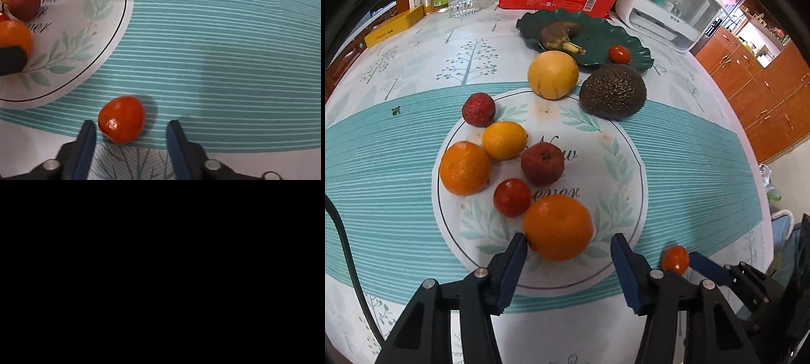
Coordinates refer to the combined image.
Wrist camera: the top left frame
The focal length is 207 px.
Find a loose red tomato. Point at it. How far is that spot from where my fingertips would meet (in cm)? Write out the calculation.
Where the fingertips would meet: pixel (132, 128), depth ~ 12.9 cm
Loose red tomato: pixel (122, 118), depth ~ 11.8 cm
Forward = object depth - fingertip depth = 11.8 - 12.9 = -1.1 cm
Right of the fingertips ~ -0.6 cm
Down from the fingertips ~ -0.9 cm
Distance = sqrt(forward**2 + right**2 + down**2) = sqrt((-1.1)**2 + (-0.6)**2 + (-0.9)**2) = 1.5 cm
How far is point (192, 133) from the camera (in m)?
0.13
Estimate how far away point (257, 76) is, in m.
0.14
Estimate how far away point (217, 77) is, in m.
0.14
